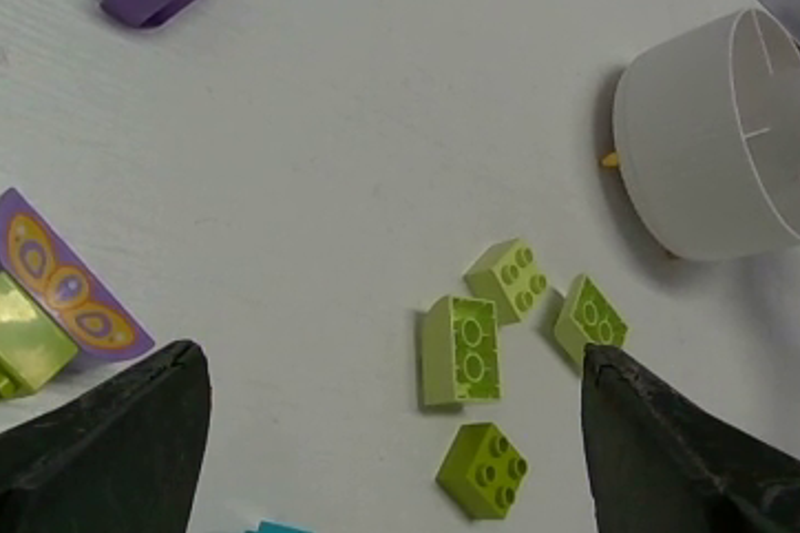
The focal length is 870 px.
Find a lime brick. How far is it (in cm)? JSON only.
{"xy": [480, 476], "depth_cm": 38.2}
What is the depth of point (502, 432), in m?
0.43
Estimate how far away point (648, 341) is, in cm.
54.5
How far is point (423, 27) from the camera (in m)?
0.45
